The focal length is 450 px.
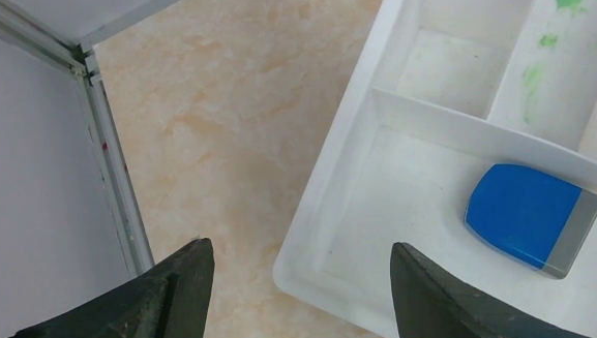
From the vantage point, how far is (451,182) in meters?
0.23

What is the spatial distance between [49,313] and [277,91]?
1.047 ft

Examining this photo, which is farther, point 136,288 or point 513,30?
point 513,30

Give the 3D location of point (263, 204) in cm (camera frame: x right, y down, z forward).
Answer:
(-3.8, 3.8, 47.8)

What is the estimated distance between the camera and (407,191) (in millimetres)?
241

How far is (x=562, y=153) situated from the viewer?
7.49 inches

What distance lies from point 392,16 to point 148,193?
39.0 cm

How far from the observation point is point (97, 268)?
50.0 cm

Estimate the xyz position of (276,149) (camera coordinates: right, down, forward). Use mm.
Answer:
(-24, -21, 488)

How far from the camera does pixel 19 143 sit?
47.0 centimetres

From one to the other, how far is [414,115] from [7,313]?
0.37 meters

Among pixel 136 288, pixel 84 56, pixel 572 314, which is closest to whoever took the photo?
pixel 136 288

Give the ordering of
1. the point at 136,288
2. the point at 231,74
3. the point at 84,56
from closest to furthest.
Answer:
the point at 136,288
the point at 231,74
the point at 84,56

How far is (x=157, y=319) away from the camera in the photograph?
0.09m

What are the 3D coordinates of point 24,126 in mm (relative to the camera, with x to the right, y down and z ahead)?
(-299, -46, 488)

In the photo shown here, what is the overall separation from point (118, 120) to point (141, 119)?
1.23 inches

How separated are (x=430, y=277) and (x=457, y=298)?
0.045 ft

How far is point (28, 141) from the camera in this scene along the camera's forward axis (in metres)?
0.48

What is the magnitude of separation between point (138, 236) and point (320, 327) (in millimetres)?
240

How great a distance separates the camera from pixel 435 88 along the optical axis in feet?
0.83

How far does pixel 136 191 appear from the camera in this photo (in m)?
0.52

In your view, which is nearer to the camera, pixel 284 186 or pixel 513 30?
pixel 513 30

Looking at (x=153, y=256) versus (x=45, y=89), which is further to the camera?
(x=45, y=89)
